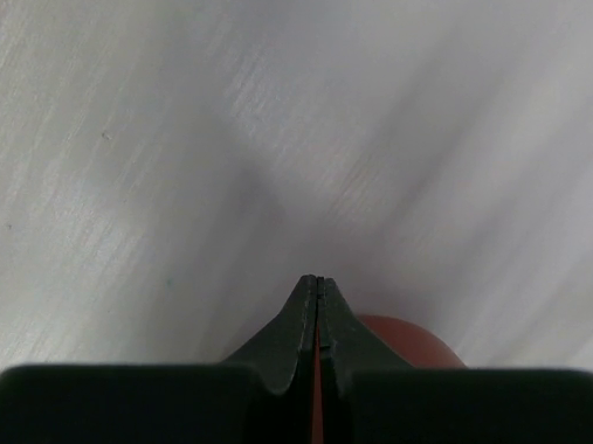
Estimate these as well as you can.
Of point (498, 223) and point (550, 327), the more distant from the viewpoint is point (550, 327).
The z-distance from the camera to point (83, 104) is 13.3 centimetres.
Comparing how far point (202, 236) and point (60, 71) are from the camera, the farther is point (202, 236).
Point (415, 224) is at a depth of 19.7 centimetres.
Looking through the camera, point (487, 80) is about 17.4 centimetres away.
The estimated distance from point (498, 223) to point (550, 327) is 11.2 centimetres.
